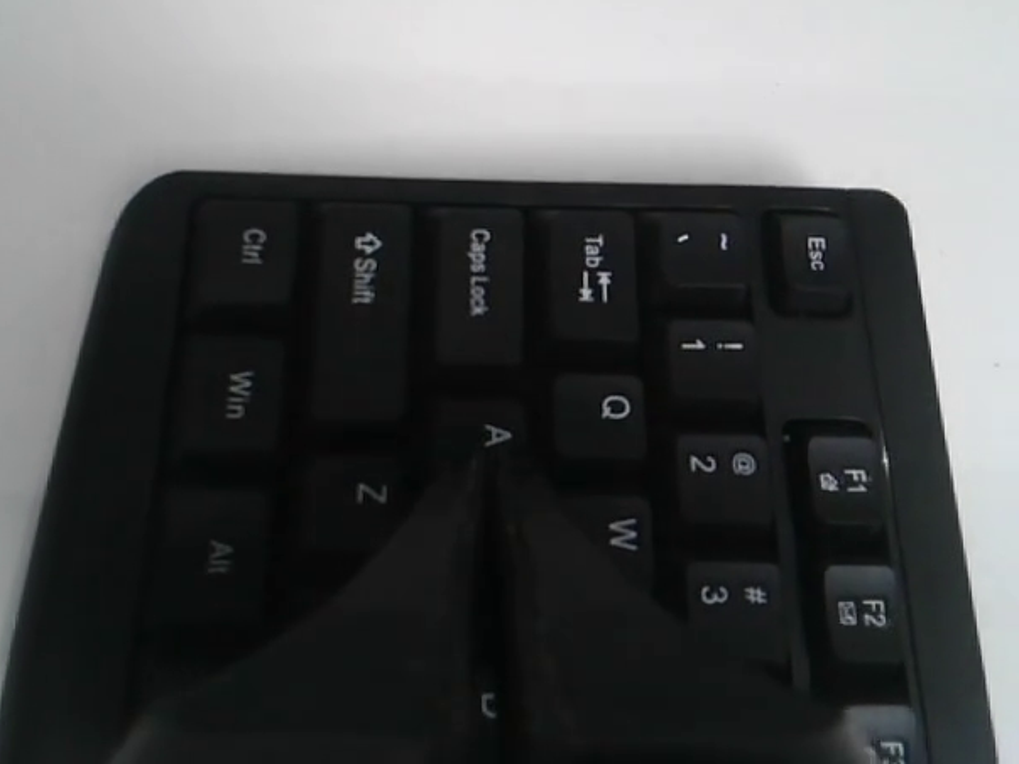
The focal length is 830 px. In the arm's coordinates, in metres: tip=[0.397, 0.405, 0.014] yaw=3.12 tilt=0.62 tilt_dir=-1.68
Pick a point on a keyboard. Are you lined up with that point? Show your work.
Keyboard: pixel (702, 354)
Where the gripper would land if lowered vertically: (474, 556)
Gap right in the picture ~ 0.035 m
Gap up in the picture ~ 0.032 m
Picture right, in the arm's axes = (cos(yaw), sin(yaw)) = (cos(3.12), sin(3.12)) = (-1.000, 0.022)
Picture up, in the arm's axes = (-sin(yaw), cos(yaw)) = (-0.022, -1.000)
Move = gap right * picture right + gap up * picture up = 0.035 * (-1.000, 0.022) + 0.032 * (-0.022, -1.000) = (-0.036, -0.031) m
Goal = tip + move = (0.397, 0.405) + (-0.036, -0.031) = (0.361, 0.374) m
Length of the move = sqrt((-0.036)**2 + (-0.031)**2) = 0.048 m
Lined up (within 0.02 m)? 0.048 >= 0.02, so no
